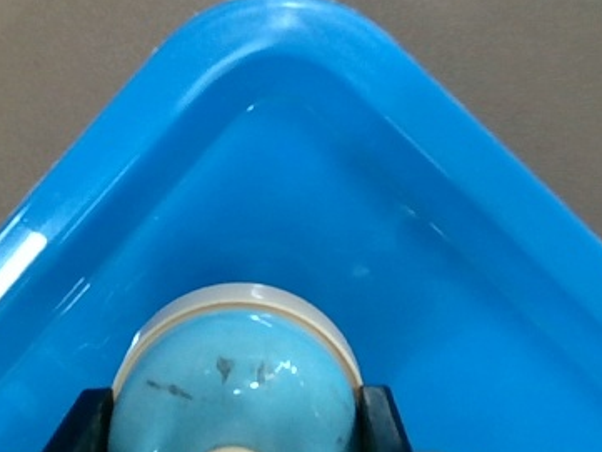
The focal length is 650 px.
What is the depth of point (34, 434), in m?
0.191
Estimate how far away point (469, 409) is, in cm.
19.1
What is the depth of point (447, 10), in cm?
18.0
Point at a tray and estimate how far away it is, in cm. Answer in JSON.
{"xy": [290, 29], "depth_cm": 14.9}
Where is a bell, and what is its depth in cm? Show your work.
Pixel: (237, 419)
Edges: (110, 430), (357, 430)
Apparent span = 357 - 110 = 247 px
Actual span: about 5.3 cm
Depth = focal length * actual span / apparent span = 650 * 5.3 / 247 = 13.9 cm
